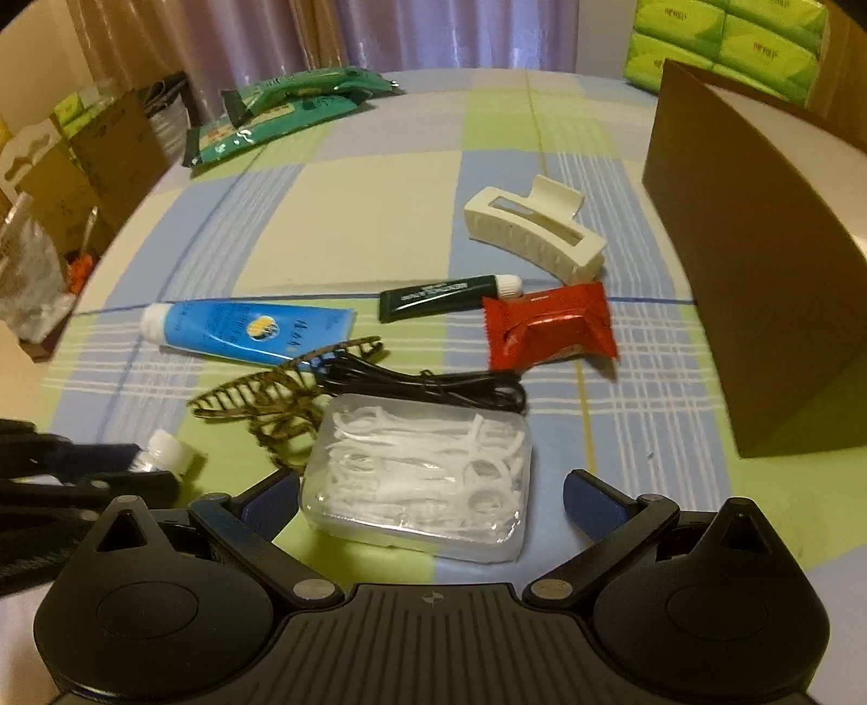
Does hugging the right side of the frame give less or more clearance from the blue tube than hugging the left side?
More.
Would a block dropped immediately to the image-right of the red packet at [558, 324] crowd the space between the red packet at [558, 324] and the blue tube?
No.
